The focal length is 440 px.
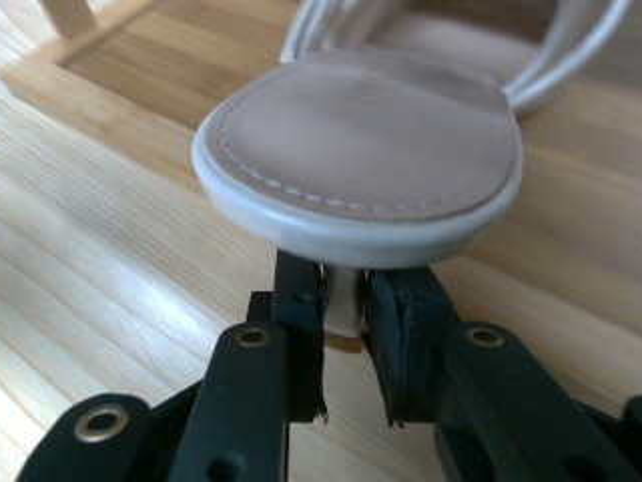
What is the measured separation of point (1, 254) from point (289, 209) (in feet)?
0.447

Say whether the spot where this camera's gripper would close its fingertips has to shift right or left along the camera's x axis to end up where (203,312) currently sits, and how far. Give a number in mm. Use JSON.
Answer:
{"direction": "left", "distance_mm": 42}

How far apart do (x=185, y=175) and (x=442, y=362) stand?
0.123m

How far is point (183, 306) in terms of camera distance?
139 mm

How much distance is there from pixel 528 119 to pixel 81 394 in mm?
183

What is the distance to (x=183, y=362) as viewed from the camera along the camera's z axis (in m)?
0.128

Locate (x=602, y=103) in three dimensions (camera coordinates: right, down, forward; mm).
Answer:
(110, -54, 174)

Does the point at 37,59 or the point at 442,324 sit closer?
the point at 442,324

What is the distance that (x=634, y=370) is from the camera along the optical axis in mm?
117

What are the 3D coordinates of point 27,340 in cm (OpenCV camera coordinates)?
(-9.4, 3.2, 13.5)

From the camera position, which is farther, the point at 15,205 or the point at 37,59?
the point at 37,59

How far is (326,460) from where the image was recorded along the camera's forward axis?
11.1 cm

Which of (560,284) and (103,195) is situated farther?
(103,195)

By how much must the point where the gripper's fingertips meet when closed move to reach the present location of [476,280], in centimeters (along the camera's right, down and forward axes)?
(4.2, 0.3, 2.0)

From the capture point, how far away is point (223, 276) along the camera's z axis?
144 millimetres

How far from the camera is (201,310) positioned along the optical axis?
0.137 metres

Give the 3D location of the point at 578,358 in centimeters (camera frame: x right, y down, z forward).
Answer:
(6.9, 3.2, 11.9)

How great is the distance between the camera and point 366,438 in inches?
4.49

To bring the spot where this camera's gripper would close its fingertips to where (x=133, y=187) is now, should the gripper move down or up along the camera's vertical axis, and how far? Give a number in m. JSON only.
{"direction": "up", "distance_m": 0.030}

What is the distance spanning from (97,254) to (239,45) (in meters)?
0.123

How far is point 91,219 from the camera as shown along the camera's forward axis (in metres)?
0.161

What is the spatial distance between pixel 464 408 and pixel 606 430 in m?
0.019

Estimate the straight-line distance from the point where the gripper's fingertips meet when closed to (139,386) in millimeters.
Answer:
68

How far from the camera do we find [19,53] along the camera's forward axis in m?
0.230

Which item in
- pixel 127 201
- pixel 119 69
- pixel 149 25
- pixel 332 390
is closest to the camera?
pixel 332 390

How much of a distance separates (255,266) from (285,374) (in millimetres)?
84

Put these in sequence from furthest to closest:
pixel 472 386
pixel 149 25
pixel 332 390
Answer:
pixel 149 25 > pixel 332 390 > pixel 472 386
